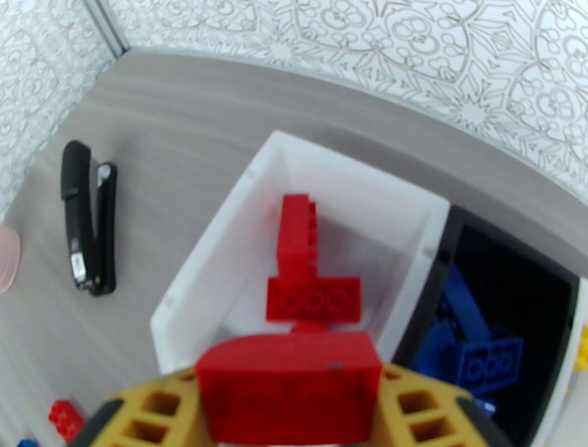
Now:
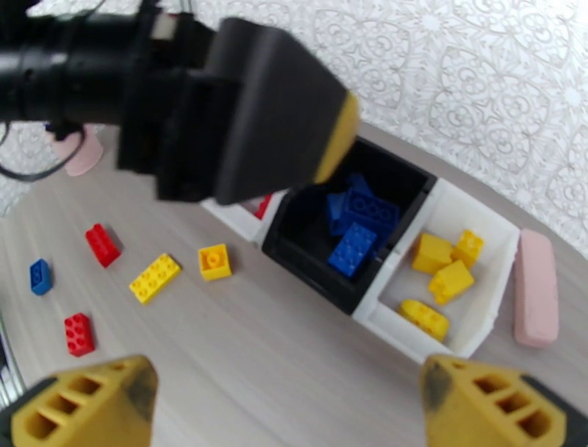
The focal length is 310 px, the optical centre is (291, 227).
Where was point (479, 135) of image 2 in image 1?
[577, 132]
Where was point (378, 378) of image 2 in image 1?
out of view
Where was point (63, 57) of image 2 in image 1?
moved
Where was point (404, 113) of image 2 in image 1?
[469, 90]
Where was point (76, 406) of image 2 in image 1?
on the gripper
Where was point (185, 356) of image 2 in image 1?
out of view
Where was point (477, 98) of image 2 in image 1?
[586, 83]
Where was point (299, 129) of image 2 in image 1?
moved
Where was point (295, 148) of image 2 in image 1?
moved
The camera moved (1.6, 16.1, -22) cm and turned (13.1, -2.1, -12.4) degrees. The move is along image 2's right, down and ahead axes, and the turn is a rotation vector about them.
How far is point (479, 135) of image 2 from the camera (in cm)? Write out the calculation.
Match in image 1: (577, 132)
Lens distortion: too large to triangulate
Depth ≈ 41.2 cm
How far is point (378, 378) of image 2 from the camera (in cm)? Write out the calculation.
Match in image 1: out of view, so can't triangulate
Depth ≈ 26.9 cm
